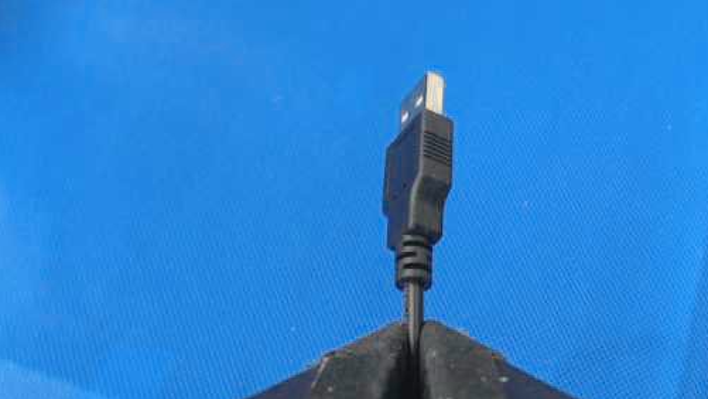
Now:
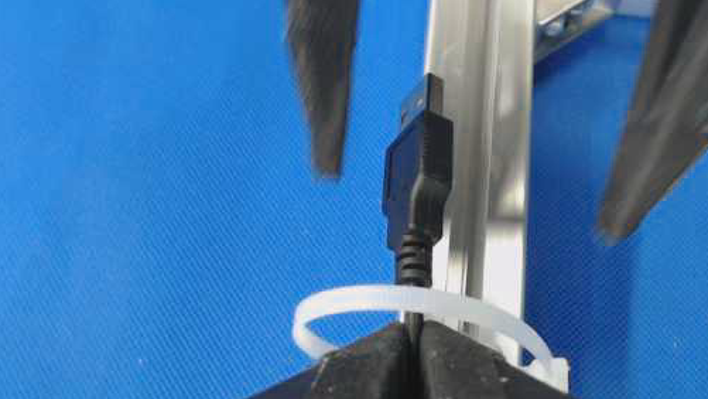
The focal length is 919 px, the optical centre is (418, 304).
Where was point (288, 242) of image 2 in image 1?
[663, 136]
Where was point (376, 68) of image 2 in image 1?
out of view
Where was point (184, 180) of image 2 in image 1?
[575, 69]
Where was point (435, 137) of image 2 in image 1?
moved
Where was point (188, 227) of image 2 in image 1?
[577, 107]
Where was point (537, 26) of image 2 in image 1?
out of view
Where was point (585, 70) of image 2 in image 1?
out of view
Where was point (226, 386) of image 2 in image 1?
[605, 241]
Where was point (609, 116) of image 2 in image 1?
out of view
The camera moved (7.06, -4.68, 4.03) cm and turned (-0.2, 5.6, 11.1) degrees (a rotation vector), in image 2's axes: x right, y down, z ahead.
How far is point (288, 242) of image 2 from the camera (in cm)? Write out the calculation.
In image 1: (663, 136)
Lens distortion: small
Without the rotation = (663, 136) rotated by (0.2, -5.6, -11.1) degrees = (533, 101)
Disparity in x = 533 − 288 = 245 px
Pixels from centre = 533 − 418 = 115 px
Depth = (focal length × move right − pixels from centre × move ahead) ÷ disparity = (919 × 7.06 − 115 × 4.03) ÷ 245 = (6488.14 − 463.45) ÷ 245 = 6024.69 ÷ 245 = 24.6 cm
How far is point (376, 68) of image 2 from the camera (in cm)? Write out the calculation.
In image 1: out of view, so can't triangulate
Depth by eye ≈ 27.5 cm
